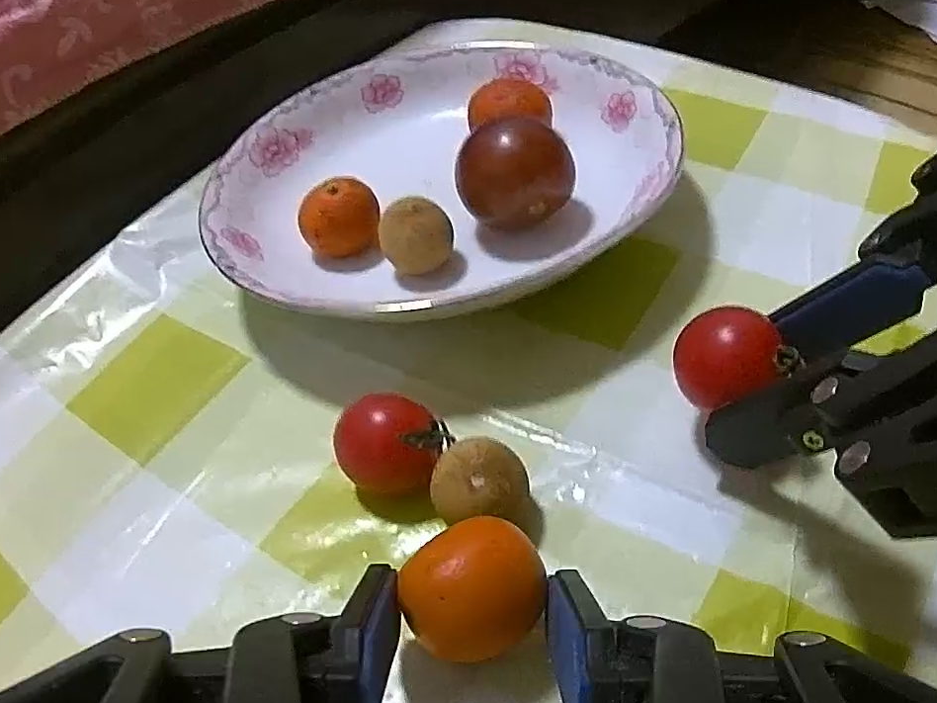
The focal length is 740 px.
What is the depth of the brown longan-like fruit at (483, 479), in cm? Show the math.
Physical size: about 2.5 cm
Opposite edges: (430, 481), (528, 478)
Apparent size = sqrt((528 - 430)^2 + (481 - 478)^2) = 98 px
Depth = focal length * physical size / apparent size = 740 * 2.5 / 98 = 18.9 cm
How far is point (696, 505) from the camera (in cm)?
18.7
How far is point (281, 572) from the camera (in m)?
0.192
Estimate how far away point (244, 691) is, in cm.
8.2
